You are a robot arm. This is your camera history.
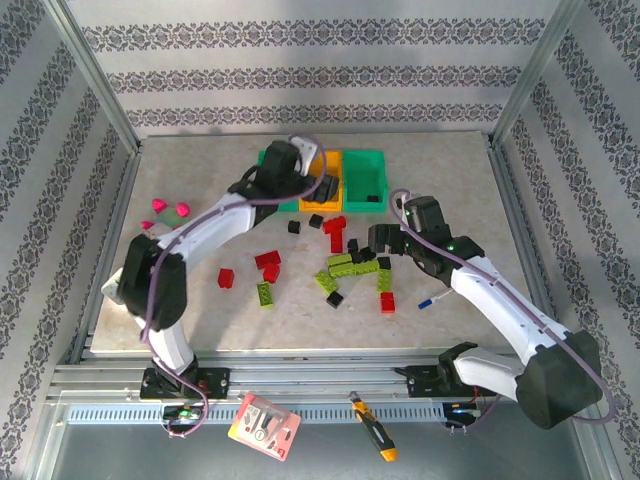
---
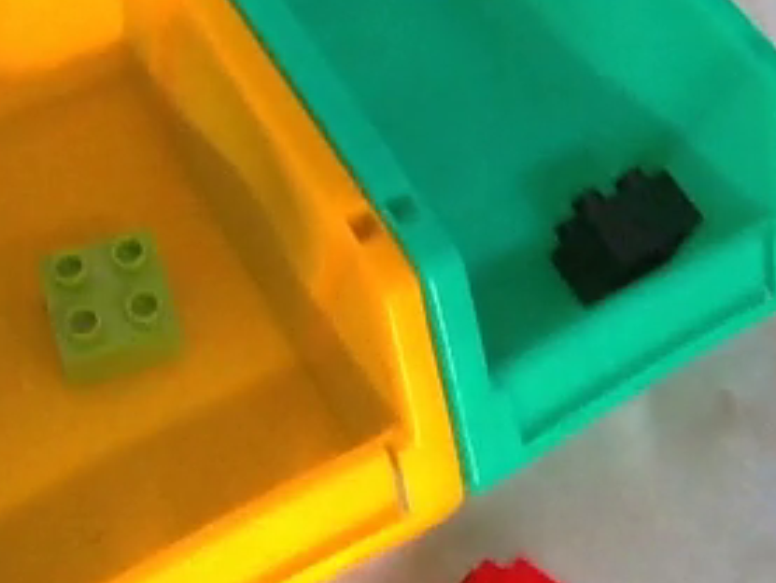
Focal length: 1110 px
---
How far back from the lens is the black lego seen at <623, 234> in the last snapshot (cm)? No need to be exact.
The black lego seen at <623, 234> in the last snapshot sits 31 cm from the camera.

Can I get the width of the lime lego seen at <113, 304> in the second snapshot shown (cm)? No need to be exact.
The lime lego seen at <113, 304> in the second snapshot shown is roughly 3 cm across.

